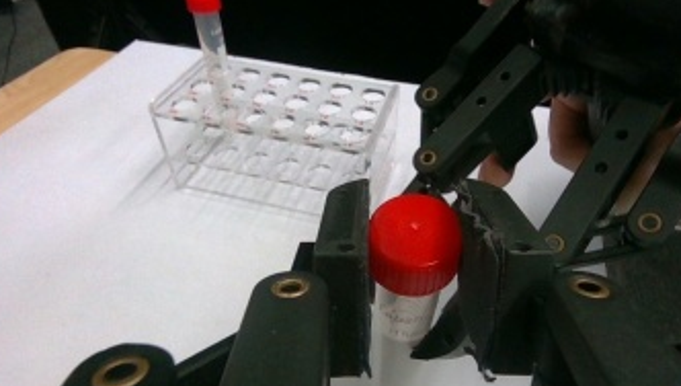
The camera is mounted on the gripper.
Checking the spot at pixel column 103, row 343 against the spot at pixel column 251, row 243, the farther from the camera turns out to be the spot at pixel column 251, row 243.
Checking the spot at pixel column 585, row 191 against the spot at pixel column 366, row 142, the farther from the camera turns out to be the spot at pixel column 366, row 142.
Checking the spot at pixel column 550, row 9 against the spot at pixel column 68, row 116, the farther from the camera turns out to be the spot at pixel column 68, row 116.
From where the picture was taken, the spot at pixel column 376, row 146 is about 30.7cm away.
The 3D distance between the spot at pixel column 103, row 343 and the spot at pixel column 376, row 146 comes to 20.3cm.
